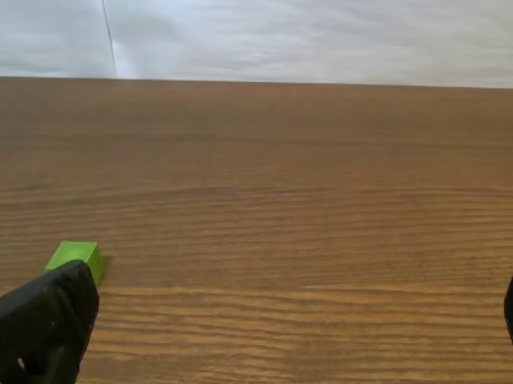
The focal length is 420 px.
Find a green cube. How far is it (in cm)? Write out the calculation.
Pixel: (74, 250)
Edges: (55, 252), (103, 265)
Size in the image = √((103 − 55)² + (265 − 252)²) = 50 px
Physical size ≈ 3.4 cm
Depth = focal length × physical size / size in the image = 420 × 3.4 / 50 = 28.6 cm
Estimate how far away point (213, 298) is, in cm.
30.2
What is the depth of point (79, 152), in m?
0.457
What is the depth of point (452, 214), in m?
0.395
